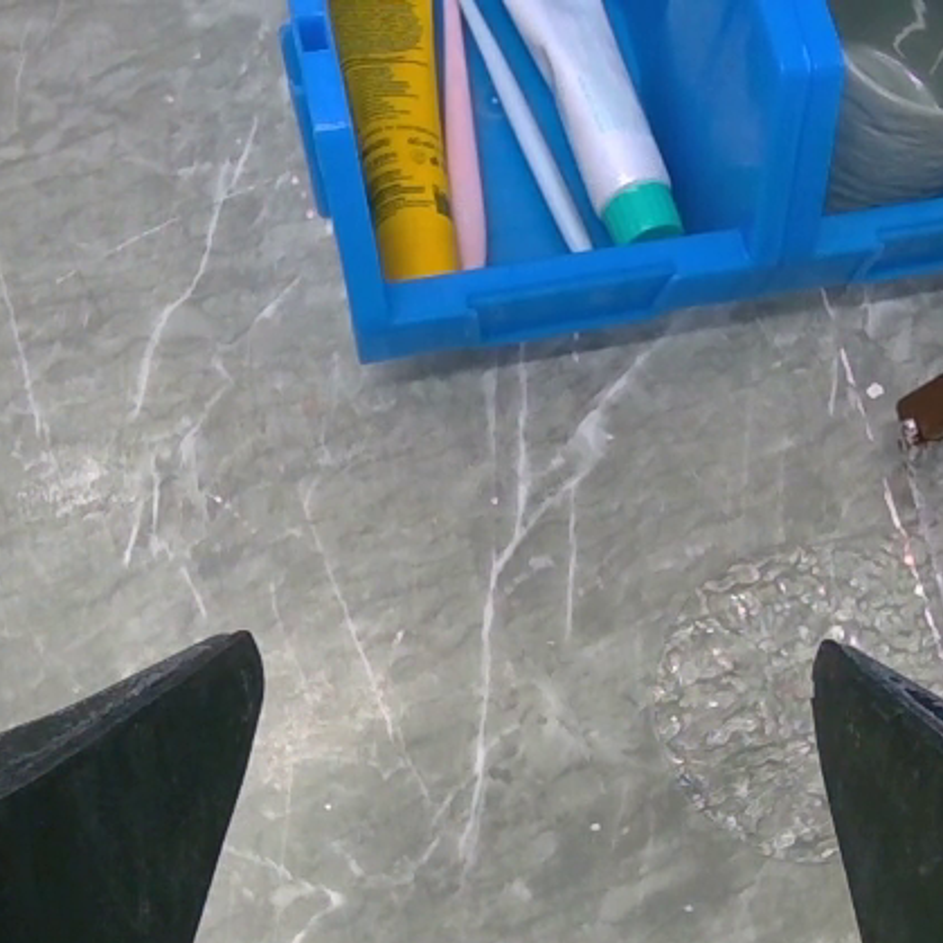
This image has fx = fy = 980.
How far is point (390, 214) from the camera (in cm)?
35.6
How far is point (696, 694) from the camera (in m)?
0.37
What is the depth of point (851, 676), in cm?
12.9
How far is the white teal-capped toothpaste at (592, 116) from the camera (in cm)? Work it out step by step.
Real size ≈ 2.9 cm
Endpoints: (566, 128), (635, 99)
Size in pixels = √((635 − 566)² + (128 − 99)²) = 75 px
Depth = focal length × real size ÷ size in pixels = 980 × 2.9 ÷ 75 = 37.9 cm
